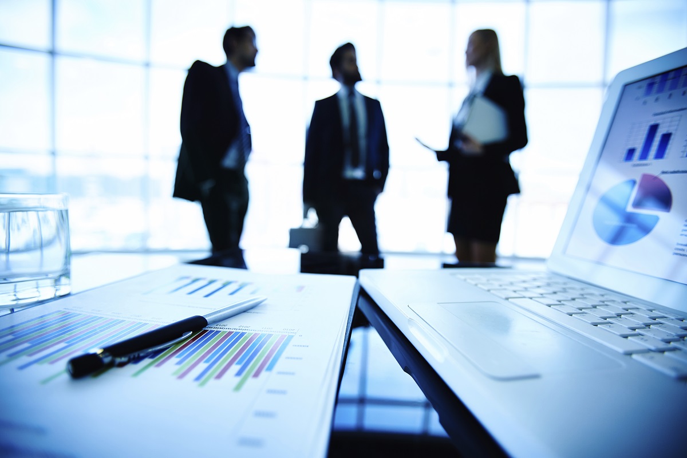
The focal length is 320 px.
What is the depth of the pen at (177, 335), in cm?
22.1
